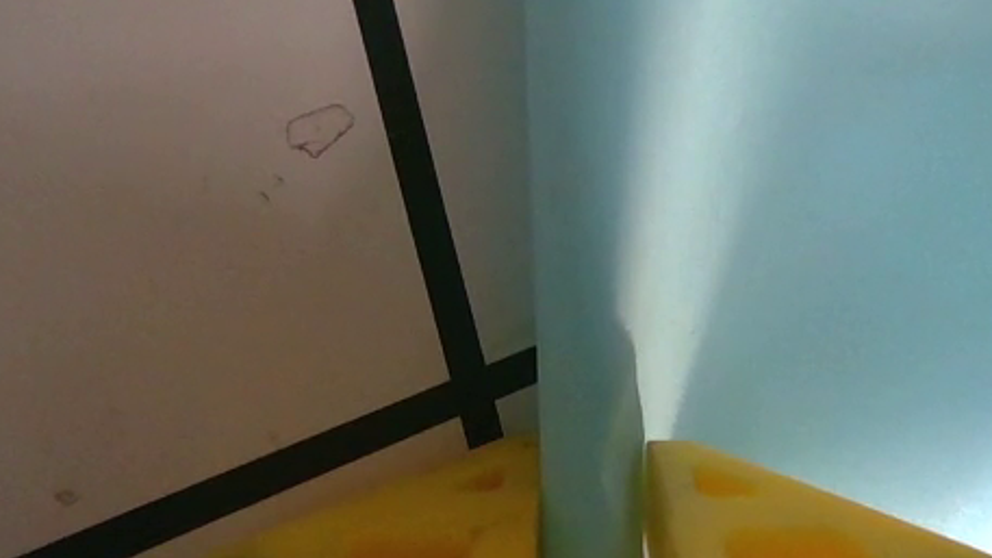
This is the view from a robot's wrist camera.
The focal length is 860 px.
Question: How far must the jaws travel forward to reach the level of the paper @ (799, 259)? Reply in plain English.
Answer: For the fingertips to be even with the paper @ (799, 259), the arm must advance 0.024 m.

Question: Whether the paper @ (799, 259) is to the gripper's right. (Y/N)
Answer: Y

